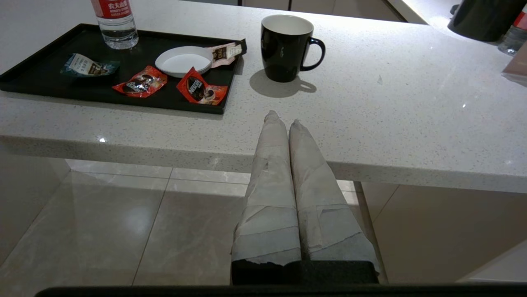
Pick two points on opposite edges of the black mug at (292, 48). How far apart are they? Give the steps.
True size ≈ 10.9 cm
Endpoints: (291, 15), (294, 79)
Apparent size = sqrt((294 - 291)^2 + (79 - 15)^2) = 64 px
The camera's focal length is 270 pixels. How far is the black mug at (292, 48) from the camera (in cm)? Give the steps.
Distance from the camera = focal length * true size / apparent size = 270 * 10.9 / 64 = 46.0 cm
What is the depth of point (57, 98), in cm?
40.0
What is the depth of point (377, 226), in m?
1.100
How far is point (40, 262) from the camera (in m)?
1.008
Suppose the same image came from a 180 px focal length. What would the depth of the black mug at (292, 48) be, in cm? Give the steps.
Distance from the camera = focal length * true size / apparent size = 180 * 10.9 / 64 = 30.7 cm
